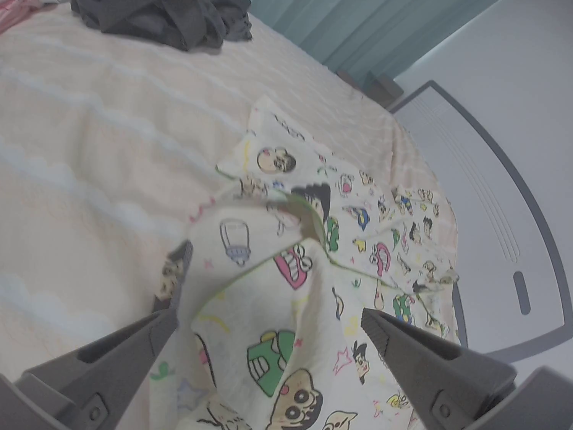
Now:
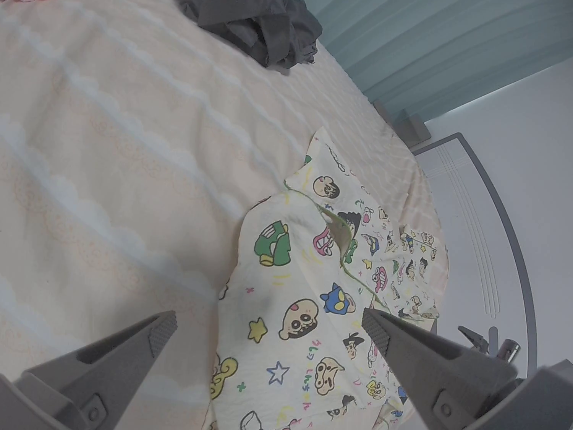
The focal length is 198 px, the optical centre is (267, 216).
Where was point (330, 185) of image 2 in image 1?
[283, 157]
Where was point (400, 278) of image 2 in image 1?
[406, 246]
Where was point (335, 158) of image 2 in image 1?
[284, 125]
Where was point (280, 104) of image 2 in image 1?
[204, 83]
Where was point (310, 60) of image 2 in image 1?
[248, 36]
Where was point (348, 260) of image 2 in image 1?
[333, 247]
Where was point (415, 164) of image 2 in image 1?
[393, 120]
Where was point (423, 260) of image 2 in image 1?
[426, 220]
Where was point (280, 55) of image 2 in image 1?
[198, 33]
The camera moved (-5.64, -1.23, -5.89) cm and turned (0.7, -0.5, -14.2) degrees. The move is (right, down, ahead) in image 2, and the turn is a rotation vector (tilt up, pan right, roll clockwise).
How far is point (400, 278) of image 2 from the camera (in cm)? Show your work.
Match in image 1: (406, 246)
Lens distortion: too large to triangulate
Depth by eye ≈ 41.5 cm
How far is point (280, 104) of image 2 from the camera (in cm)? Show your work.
Match in image 1: (204, 83)
Lens distortion: too large to triangulate
Depth by eye ≈ 28.8 cm
